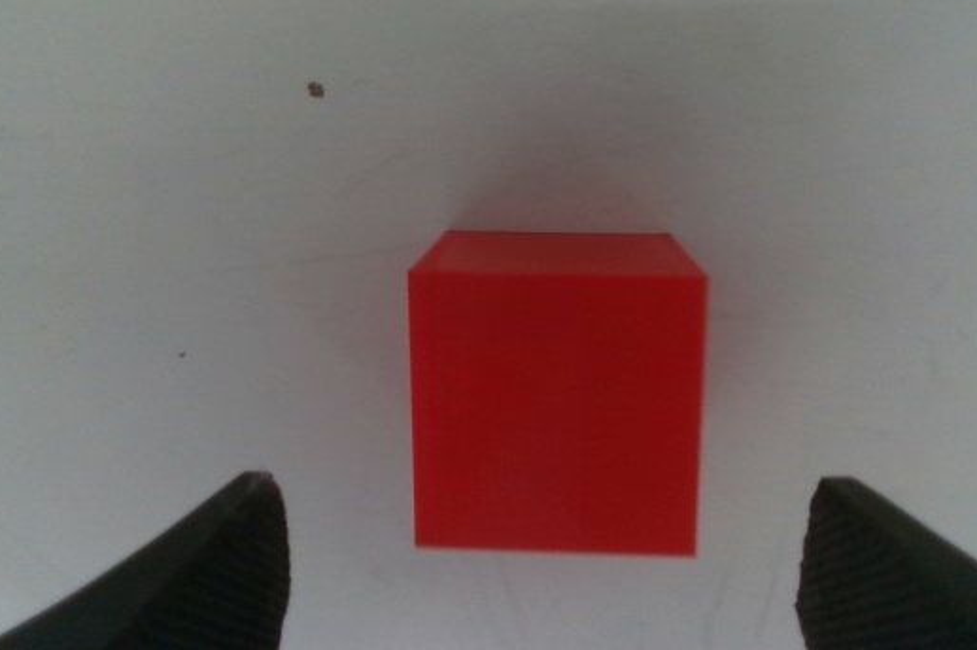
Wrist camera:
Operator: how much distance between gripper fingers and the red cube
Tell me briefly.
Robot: About 2.4 centimetres straight-line.
